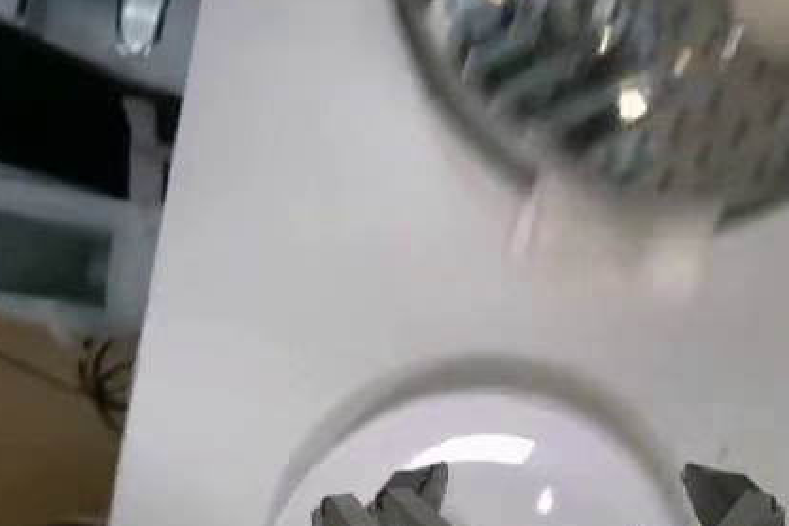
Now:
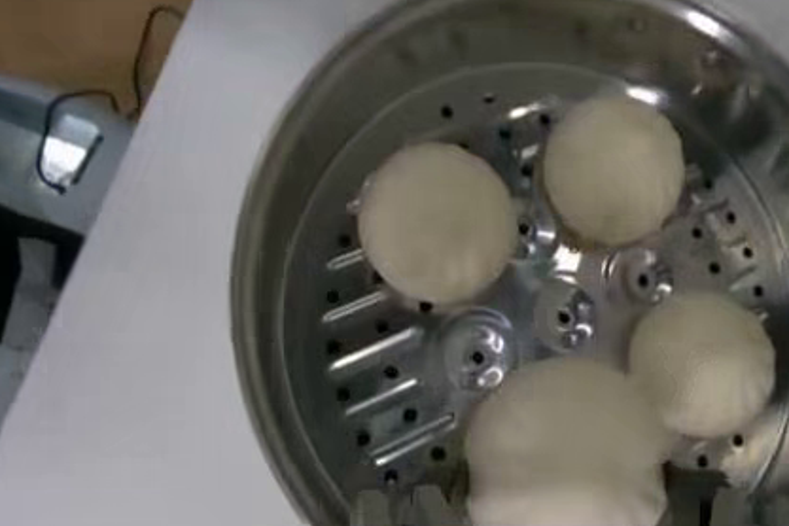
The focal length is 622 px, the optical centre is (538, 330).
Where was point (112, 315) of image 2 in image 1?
[238, 67]
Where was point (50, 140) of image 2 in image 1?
[124, 9]
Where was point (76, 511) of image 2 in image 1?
[245, 242]
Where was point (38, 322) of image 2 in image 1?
[158, 180]
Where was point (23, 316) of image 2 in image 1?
[142, 177]
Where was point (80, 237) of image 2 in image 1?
[172, 97]
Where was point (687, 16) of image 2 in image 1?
out of view
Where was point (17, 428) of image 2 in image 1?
[183, 176]
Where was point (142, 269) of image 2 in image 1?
[255, 22]
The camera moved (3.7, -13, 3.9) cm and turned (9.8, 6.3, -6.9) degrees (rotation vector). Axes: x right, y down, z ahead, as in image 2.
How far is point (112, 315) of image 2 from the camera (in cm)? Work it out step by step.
In image 1: (238, 67)
Lens distortion: small
With the camera's turn undone = (238, 67) rotated by (-9.8, -6.3, 6.9) degrees = (199, 137)
Parallax in y = 137 − 315 = -178 px
Pixels from centre = 137 − 330 = -193 px
Depth = (focal length × move down − pixels from centre × move ahead) / parallax = (622 × (-13) − (-193) × 3.9) / (-178) = (-8086 − (-752.7)) / (-178) = -7333.3 / (-178) = 41.2 cm
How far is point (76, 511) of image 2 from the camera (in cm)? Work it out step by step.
In image 1: (245, 242)
Lens distortion: small
With the camera's turn undone = (245, 242) rotated by (-9.8, -6.3, 6.9) degrees = (169, 307)
Parallax in y = 307 − 511 = -204 px
Pixels from centre = 307 − 330 = -23 px
Depth = (focal length × move down − pixels from centre × move ahead) / parallax = (622 × (-13) − (-23) × 3.9) / (-204) = (-8086 − (-89.7)) / (-204) = -7996.3 / (-204) = 39.2 cm
